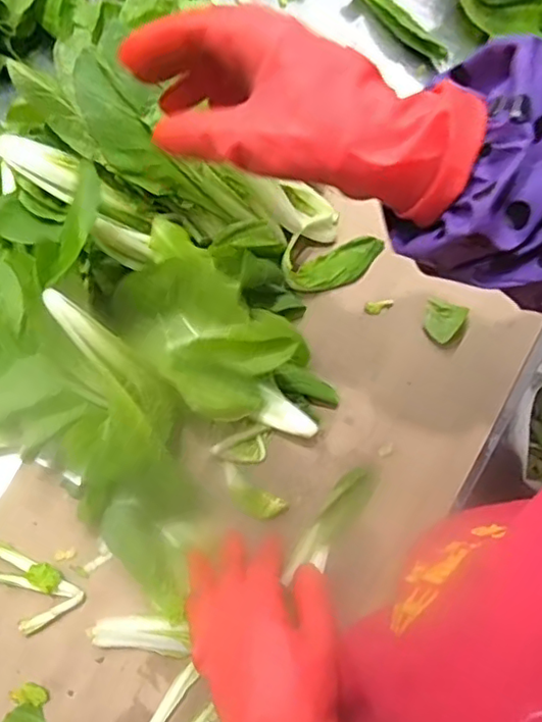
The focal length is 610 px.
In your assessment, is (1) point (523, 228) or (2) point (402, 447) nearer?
(1) point (523, 228)

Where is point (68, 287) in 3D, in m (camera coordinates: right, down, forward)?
(-0.155, -0.051, 0.467)

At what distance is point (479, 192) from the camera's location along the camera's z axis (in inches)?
12.46

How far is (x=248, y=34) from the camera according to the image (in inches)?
12.56

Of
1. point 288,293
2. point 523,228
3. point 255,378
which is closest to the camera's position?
point 523,228

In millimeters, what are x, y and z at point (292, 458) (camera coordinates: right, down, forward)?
(15, 81, 475)

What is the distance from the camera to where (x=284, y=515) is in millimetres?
454

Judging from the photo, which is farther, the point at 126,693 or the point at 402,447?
the point at 402,447

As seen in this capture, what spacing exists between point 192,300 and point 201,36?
0.647 feet

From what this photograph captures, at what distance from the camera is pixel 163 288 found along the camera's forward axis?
48.4cm

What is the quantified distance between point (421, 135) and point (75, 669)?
39.1 cm

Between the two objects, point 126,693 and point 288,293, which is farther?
point 288,293

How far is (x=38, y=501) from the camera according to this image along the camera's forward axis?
440 mm

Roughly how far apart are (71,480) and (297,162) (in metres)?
0.27

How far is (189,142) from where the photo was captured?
1.105ft

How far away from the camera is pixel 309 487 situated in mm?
466

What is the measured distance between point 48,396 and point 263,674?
24.4 cm

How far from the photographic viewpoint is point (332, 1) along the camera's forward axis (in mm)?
707

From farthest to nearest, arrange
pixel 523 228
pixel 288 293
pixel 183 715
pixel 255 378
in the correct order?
pixel 288 293
pixel 255 378
pixel 183 715
pixel 523 228

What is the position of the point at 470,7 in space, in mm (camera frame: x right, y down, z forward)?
(182, -320, 670)

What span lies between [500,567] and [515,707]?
6.2cm

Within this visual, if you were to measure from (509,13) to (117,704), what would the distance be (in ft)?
2.33

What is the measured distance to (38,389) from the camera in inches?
16.72
